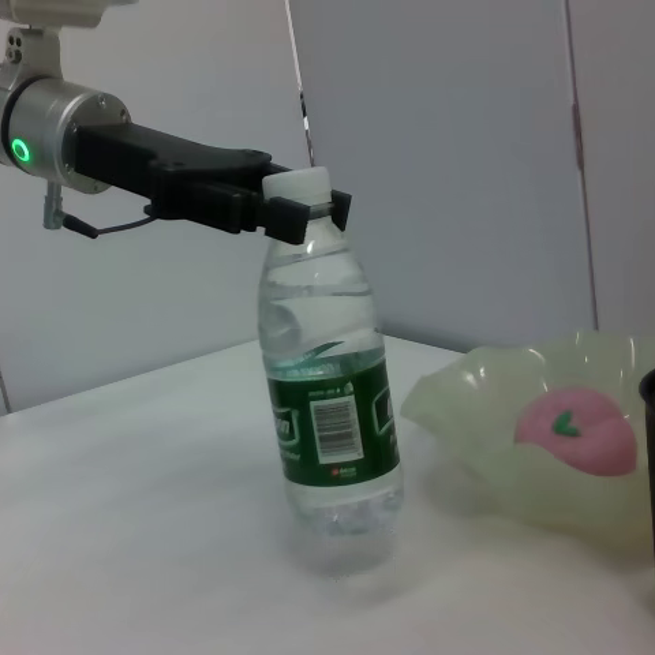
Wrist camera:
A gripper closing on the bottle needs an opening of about 2.3 in.
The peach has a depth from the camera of 18.3 in.
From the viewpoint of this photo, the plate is 21.0 in away.
